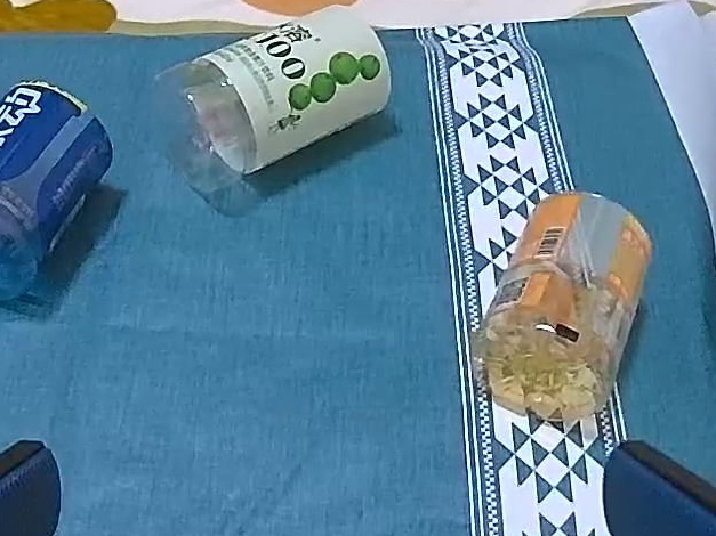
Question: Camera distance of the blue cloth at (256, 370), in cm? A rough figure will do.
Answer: 36 centimeters or so.

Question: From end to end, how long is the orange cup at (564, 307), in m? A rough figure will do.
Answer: Around 0.10 meters long.

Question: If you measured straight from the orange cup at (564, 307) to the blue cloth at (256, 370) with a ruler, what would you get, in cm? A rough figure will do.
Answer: It comes to 13 centimeters.

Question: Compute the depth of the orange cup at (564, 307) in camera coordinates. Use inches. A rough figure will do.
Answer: Close to 12 inches.

